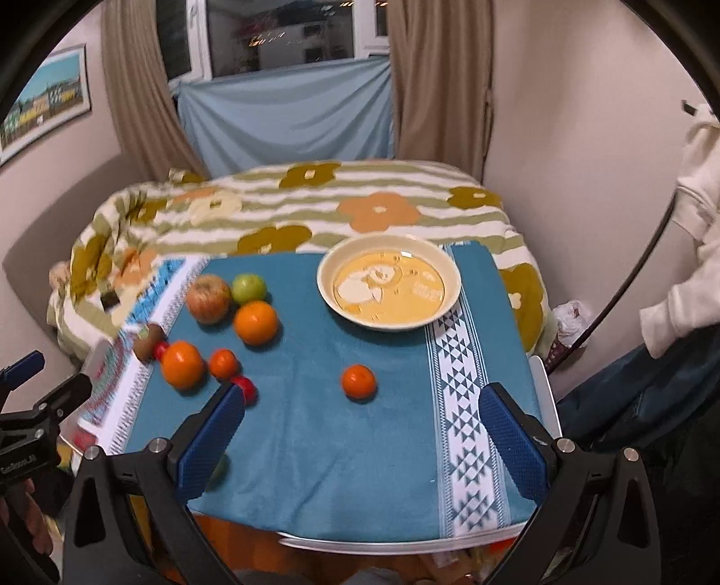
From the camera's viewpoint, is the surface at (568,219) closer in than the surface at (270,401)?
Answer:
no
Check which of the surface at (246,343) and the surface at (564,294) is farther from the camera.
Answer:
the surface at (564,294)
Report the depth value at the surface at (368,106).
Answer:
49.4 in
